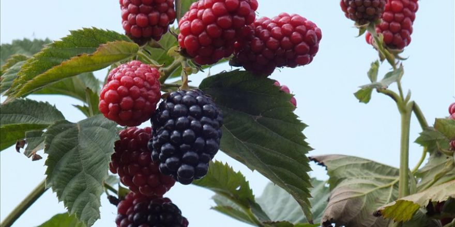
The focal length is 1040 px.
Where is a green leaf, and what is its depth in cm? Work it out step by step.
Pixel: (262, 131)
Endpoints: (223, 73), (311, 219)
Size in the image = √((311 - 223)² + (219 - 73)²) = 170 px
True size ≈ 5.3 cm
Distance = focal length × true size / size in the image = 1040 × 5.3 / 170 = 32.4 cm
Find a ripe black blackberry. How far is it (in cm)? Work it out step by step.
Pixel: (185, 135)
Endpoints: (178, 180), (194, 90)
Size in the image = √((194 - 178)² + (180 - 90)²) = 91 px
True size ≈ 2.7 cm
Distance = focal length × true size / size in the image = 1040 × 2.7 / 91 = 30.9 cm
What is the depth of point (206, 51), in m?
0.310
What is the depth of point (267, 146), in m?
0.323
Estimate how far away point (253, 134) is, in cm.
32.3
